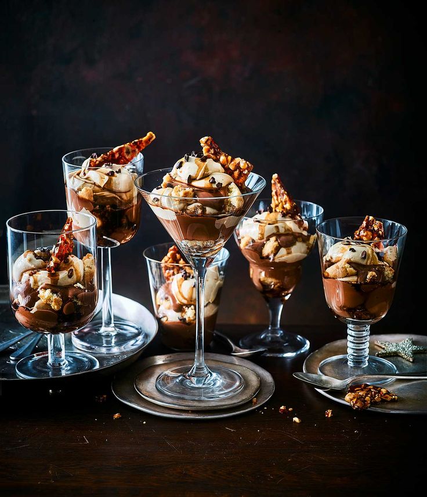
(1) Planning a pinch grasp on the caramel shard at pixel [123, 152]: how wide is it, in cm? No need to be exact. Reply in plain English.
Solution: It's about 2cm across.
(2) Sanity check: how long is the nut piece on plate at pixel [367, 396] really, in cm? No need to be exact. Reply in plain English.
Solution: It measures roughly 4cm.
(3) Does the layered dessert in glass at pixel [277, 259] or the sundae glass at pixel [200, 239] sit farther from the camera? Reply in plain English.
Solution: Probably the layered dessert in glass.
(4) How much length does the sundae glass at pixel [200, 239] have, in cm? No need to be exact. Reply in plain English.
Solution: I'd say 22cm.
